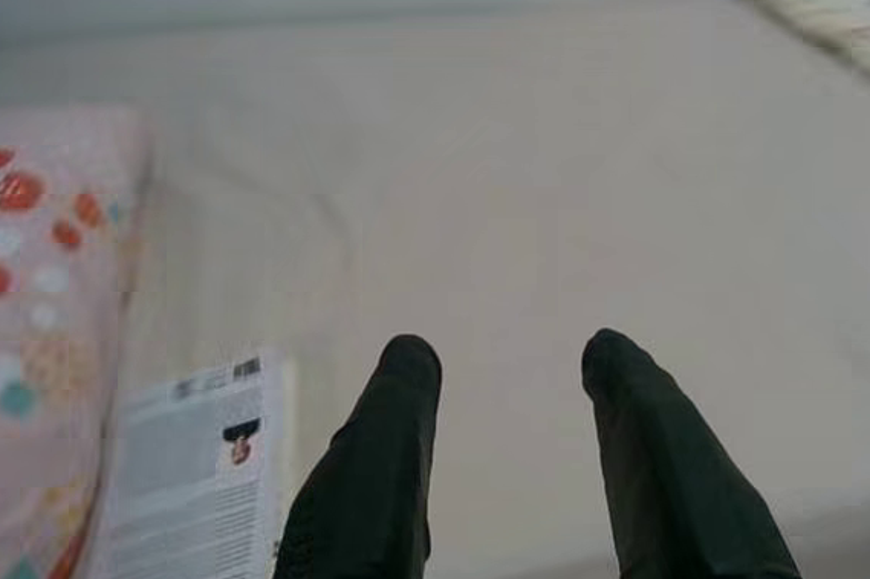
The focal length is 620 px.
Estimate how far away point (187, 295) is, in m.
0.536
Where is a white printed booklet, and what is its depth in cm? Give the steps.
Location: (187, 498)
Endpoints: (109, 479), (279, 512)
Size in the image = √((279 - 109)² + (512 - 479)²) = 173 px
Physical size ≈ 11.9 cm
Distance from the camera = focal length · physical size / size in the image = 620 · 11.9 / 173 = 42.6 cm
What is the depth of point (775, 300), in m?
0.546
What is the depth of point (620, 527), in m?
0.079
